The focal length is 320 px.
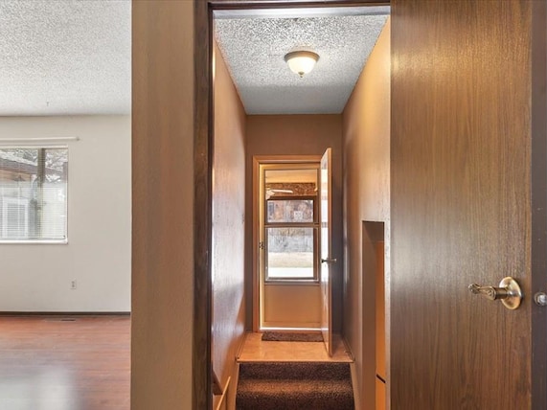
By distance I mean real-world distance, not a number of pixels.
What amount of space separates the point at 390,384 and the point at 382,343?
1359mm

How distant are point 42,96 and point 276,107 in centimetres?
268

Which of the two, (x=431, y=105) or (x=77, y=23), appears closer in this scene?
(x=431, y=105)

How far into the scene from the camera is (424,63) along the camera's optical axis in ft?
3.55

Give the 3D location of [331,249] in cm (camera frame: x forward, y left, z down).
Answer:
(331, -60, 46)

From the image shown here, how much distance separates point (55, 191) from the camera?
4.60 meters

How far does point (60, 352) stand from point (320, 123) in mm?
3807

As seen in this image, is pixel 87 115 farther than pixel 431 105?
Yes

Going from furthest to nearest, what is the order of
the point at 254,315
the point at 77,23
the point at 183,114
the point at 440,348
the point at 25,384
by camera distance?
the point at 254,315 > the point at 25,384 > the point at 77,23 > the point at 183,114 > the point at 440,348

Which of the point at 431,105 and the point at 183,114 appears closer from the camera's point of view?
the point at 431,105

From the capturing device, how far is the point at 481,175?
2.65 ft

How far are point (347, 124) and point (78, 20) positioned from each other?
251 cm

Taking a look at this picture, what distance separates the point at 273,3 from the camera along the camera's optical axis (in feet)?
4.34

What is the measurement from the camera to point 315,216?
448cm

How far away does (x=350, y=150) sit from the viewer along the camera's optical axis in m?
3.31

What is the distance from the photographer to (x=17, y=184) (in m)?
4.61

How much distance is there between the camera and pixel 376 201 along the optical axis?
222cm

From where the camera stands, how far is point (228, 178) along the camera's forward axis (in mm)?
2625

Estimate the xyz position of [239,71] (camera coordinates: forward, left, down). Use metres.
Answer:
(2.73, 0.28, -1.13)

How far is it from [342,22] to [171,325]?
1966mm

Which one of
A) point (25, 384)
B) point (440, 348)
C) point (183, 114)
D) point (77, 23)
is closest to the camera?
point (440, 348)

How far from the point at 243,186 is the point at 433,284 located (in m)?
2.89

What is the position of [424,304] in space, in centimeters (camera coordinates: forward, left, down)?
(107, -51, 33)
